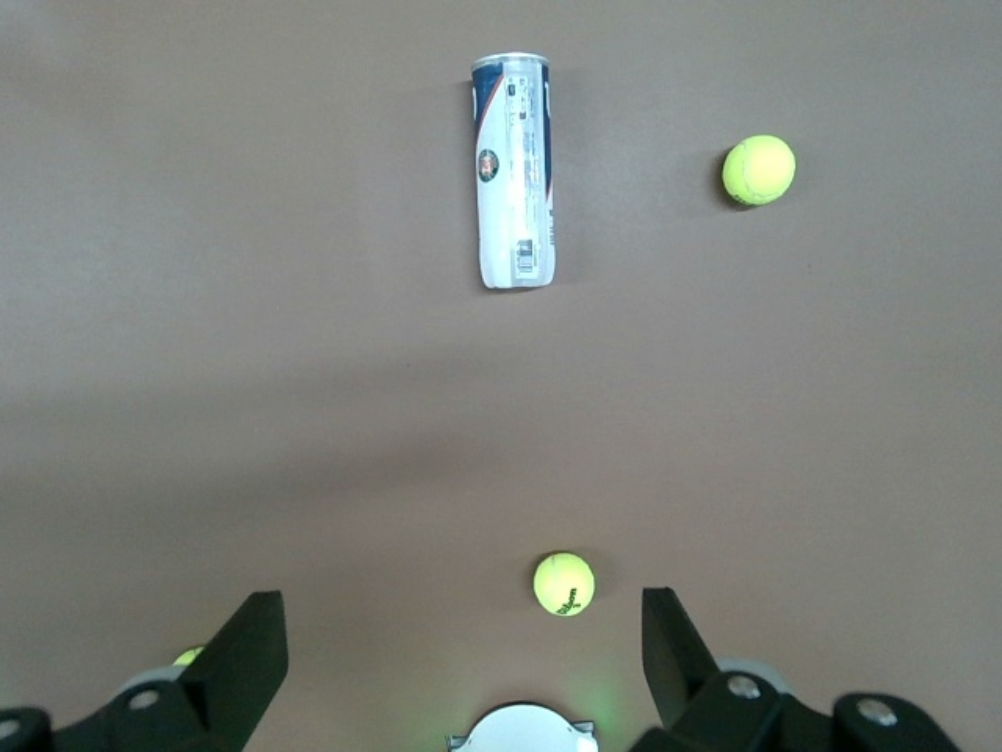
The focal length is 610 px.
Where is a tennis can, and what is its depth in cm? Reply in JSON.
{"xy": [515, 174], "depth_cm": 56.4}
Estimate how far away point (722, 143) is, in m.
0.626
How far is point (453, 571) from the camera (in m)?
0.722
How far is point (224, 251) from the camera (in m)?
0.642
